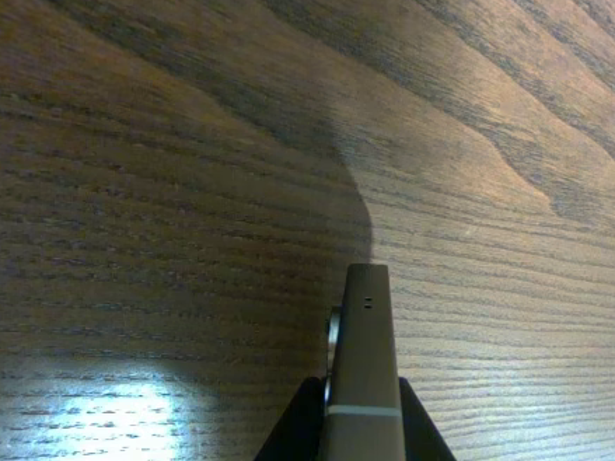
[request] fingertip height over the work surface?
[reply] 16 mm
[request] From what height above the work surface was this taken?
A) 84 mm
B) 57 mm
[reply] A) 84 mm
